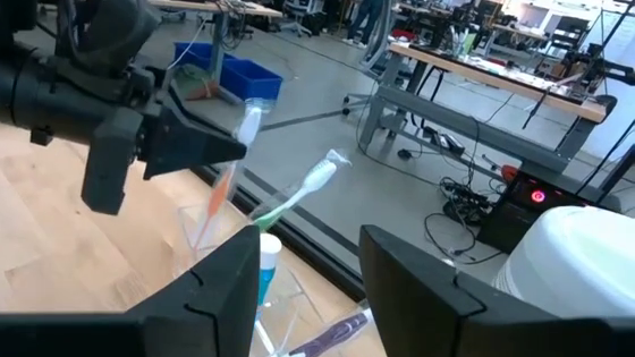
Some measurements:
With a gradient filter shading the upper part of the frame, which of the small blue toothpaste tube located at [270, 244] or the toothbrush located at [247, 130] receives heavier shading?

The toothbrush

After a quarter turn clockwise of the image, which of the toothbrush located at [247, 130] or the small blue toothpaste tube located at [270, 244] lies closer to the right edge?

The toothbrush

